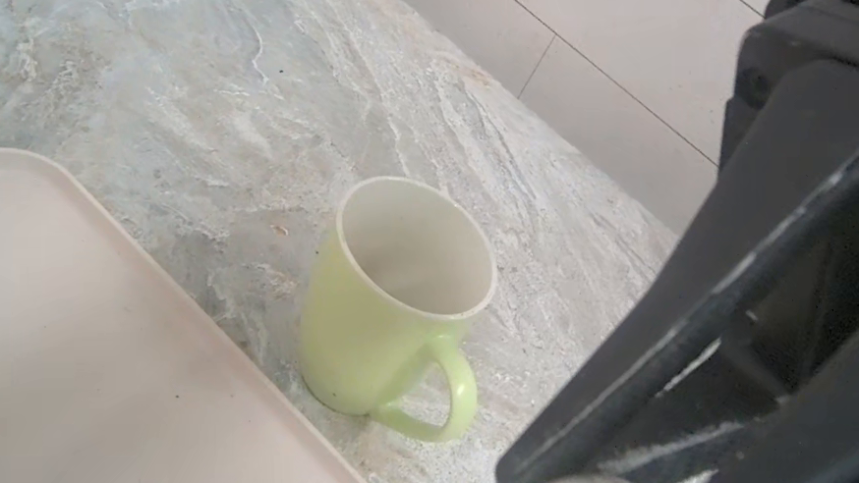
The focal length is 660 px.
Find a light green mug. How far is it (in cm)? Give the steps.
Position in the image: (363, 348)
Edges: (307, 293), (475, 318)
Apparent size = √((475 − 307)² + (318 − 293)²) = 170 px
Actual size ≈ 8.3 cm
Distance = focal length × actual size / apparent size = 660 × 8.3 / 170 = 32.2 cm
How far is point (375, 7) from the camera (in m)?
0.661
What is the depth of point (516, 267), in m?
0.502
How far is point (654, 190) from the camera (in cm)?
71.0
